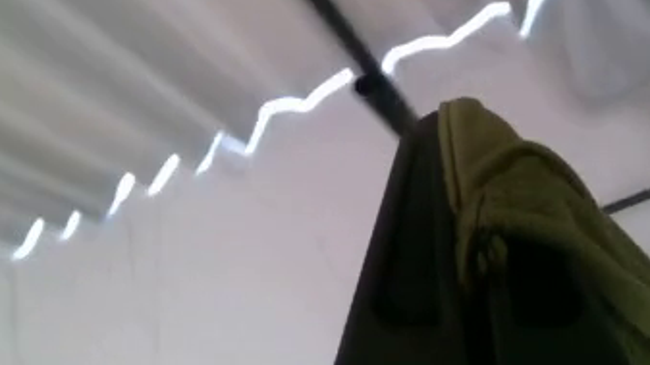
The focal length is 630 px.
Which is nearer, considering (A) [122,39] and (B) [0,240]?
(A) [122,39]

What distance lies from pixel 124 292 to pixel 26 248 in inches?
18.13

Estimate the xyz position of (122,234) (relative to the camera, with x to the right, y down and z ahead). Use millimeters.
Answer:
(-555, 143, 1826)

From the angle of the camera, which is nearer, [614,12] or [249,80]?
[614,12]

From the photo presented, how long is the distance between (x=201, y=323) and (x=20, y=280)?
2.309ft

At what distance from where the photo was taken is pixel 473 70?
150.0cm

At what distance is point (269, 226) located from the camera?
160.2 cm

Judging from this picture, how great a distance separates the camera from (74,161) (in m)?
1.738

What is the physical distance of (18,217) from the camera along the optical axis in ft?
6.245

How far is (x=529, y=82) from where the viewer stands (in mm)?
1414

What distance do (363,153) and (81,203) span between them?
0.874m

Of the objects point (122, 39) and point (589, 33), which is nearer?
point (589, 33)

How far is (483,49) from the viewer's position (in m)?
1.508

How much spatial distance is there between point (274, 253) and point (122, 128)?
51.2 cm

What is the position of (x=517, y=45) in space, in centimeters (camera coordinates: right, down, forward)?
(47.1, -33.2, 146.4)

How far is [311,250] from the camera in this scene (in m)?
1.514

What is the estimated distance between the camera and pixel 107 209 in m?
1.895

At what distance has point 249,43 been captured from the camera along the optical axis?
4.996ft

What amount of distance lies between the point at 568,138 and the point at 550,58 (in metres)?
0.214

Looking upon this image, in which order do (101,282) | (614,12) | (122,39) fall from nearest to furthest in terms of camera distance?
(614,12) < (122,39) < (101,282)

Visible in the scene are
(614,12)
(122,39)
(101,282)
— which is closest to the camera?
(614,12)

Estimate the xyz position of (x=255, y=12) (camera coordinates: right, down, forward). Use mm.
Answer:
(-154, -389, 1436)

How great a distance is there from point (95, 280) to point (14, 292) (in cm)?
31.4
